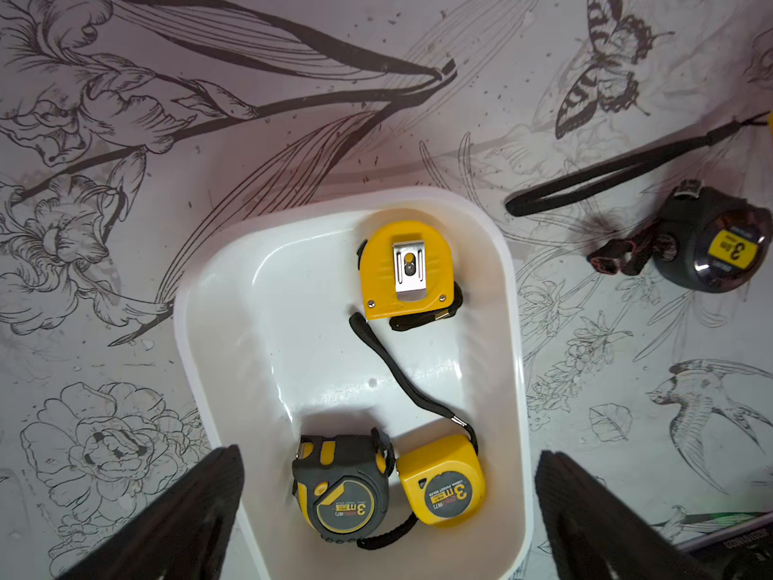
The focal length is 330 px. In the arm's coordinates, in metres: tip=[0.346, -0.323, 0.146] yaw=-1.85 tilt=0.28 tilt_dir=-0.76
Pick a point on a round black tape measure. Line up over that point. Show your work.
Round black tape measure: at (711, 246)
Where the gripper would land: (367, 319)
Offset right in the picture ≈ 0.215 m
Offset up in the picture ≈ 0.047 m
Picture right, in the arm's axes = (cos(yaw), sin(yaw)) = (cos(-1.85), sin(-1.85)) = (-0.276, -0.961)
Picture up, in the arm's axes = (-sin(yaw), cos(yaw)) = (0.961, -0.276)
Move = offset right × picture right + offset up × picture up = 0.215 × (-0.276, -0.961) + 0.047 × (0.961, -0.276) = (-0.014, -0.220) m
Target = tip + move = (0.346, -0.323) + (-0.014, -0.220) = (0.332, -0.543) m
Length of the move = √((-0.014)² + (-0.220)²) = 0.220 m
Lined up to begin with (within 0.02 m)? 0.220 ≥ 0.02, so no
